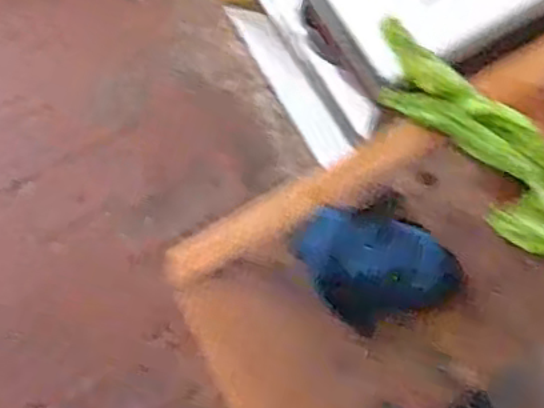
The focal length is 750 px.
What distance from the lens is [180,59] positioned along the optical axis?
1481 mm

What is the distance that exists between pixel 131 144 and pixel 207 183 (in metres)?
0.17

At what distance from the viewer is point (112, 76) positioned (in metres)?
1.48

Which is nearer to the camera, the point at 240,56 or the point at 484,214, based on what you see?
the point at 484,214

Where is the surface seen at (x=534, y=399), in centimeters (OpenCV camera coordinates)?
(21.4, 15.7, 63.0)

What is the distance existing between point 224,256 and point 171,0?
3.143ft

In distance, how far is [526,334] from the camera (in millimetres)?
637

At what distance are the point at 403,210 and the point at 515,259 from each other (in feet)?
0.34

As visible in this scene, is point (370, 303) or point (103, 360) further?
point (103, 360)

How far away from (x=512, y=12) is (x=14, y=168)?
1.04 meters

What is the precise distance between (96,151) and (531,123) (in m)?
1.00

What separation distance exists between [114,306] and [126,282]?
48 millimetres

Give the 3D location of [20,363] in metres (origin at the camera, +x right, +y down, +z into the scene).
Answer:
(-0.449, 0.280, 1.371)

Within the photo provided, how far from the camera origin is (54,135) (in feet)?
4.83

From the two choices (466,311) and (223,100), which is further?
(223,100)

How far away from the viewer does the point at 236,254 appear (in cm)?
65.0

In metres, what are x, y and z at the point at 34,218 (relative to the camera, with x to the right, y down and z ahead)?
(-0.450, 0.023, 1.426)

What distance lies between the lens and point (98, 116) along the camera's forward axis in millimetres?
1478

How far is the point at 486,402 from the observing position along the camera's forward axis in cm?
62.0

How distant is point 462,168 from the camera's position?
64.4cm

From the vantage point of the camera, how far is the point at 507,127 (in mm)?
643
